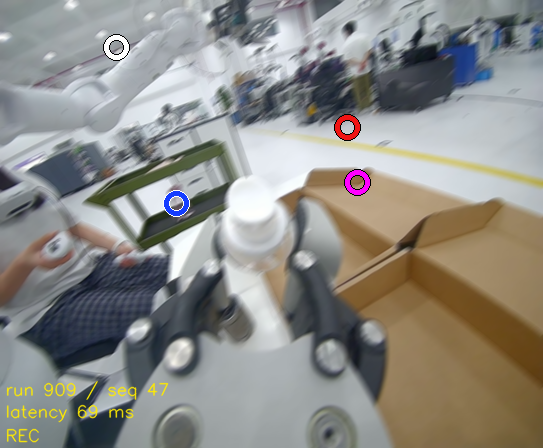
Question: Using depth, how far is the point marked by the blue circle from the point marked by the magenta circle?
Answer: Somewhere around 1.10 m.

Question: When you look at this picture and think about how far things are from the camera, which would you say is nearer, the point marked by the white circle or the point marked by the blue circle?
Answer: The point marked by the blue circle.

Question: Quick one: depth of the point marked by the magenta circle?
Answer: It's about 0.63 m away.

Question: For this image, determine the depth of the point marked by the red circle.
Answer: It's roughly 3.41 m from the lens.

